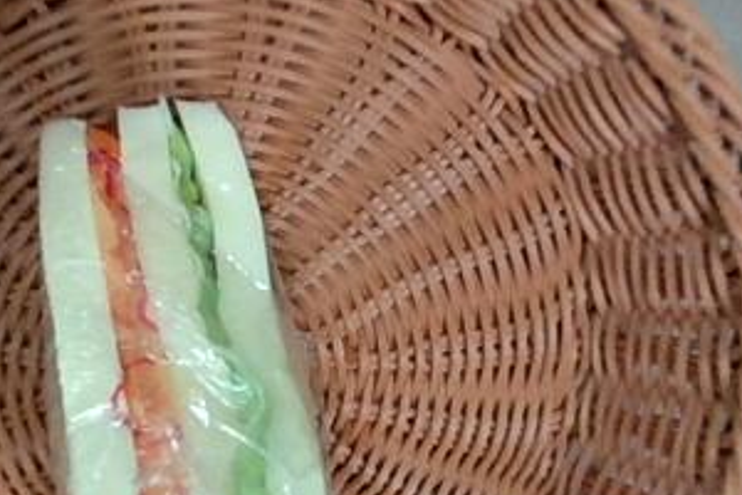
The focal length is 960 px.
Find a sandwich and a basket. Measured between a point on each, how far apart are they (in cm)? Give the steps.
Sandwich: pixel (181, 414), depth ≈ 18.5 cm
Basket: pixel (498, 129), depth ≈ 25.5 cm
Offset across the image ≈ 9.7 cm
Depth offset = 25.5 - 18.5 = 7.0 cm
Total distance = sqrt(offset across the image^2 + depth offset^2) = sqrt(9.7^2 + 7.0^2) = 12.0 cm
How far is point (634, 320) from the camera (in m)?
0.26
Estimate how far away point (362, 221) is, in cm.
25.8
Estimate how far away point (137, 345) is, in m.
0.20
